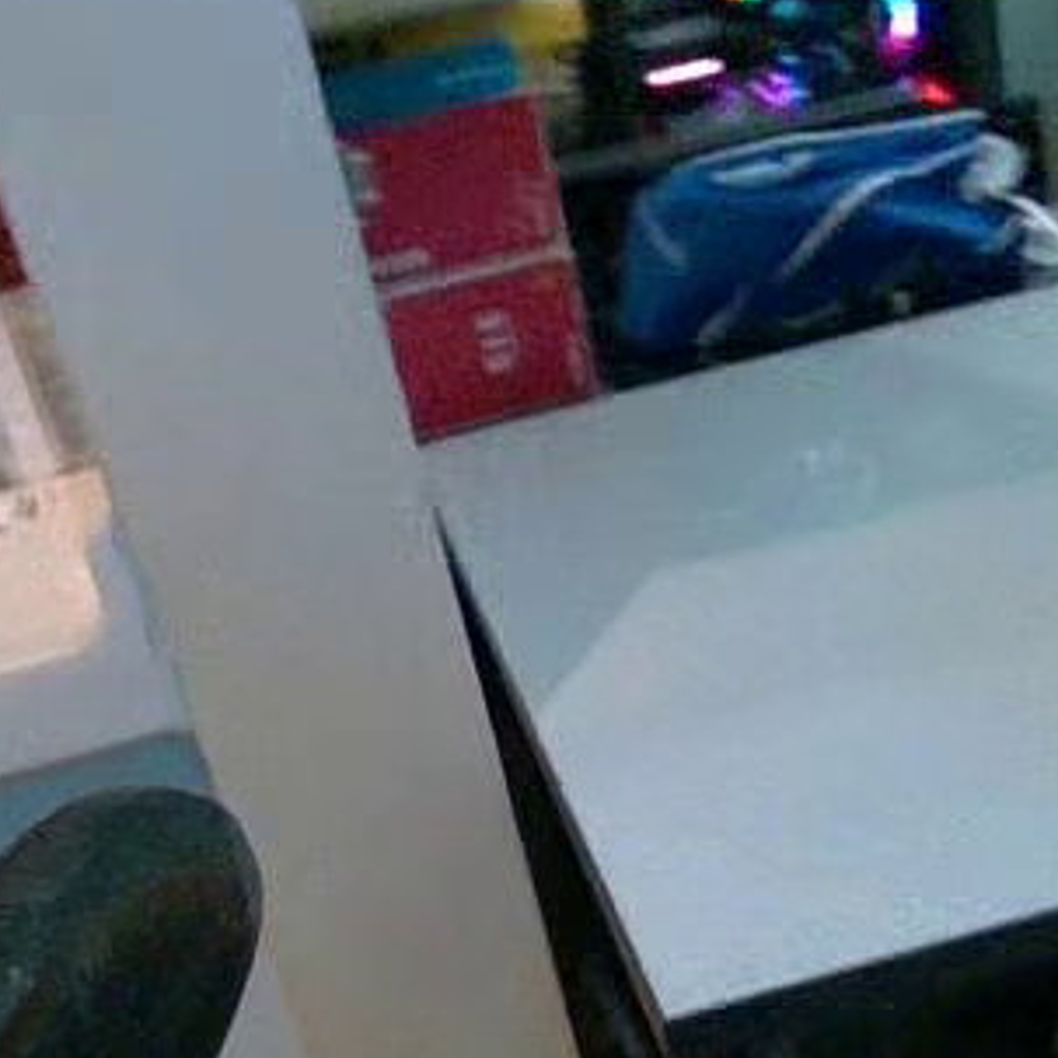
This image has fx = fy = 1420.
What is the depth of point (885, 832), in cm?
37.1
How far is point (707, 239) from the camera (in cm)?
102.3
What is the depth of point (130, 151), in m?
0.38
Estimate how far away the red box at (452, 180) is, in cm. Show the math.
True size ≈ 9.4 cm
Endpoints: (438, 114), (470, 264)
Size in pixels = √((470 - 438)² + (264 - 114)²) = 153 px
Depth = focal length · true size / size in pixels = 1420 · 9.4 / 153 = 87.2 cm
